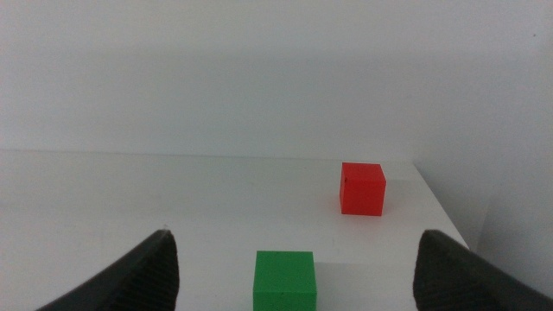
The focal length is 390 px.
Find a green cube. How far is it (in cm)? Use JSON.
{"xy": [284, 278], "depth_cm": 31.4}
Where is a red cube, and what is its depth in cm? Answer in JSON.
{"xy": [362, 189], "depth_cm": 48.3}
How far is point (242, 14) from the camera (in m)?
0.562
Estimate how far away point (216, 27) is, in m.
0.568
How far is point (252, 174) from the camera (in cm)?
57.3
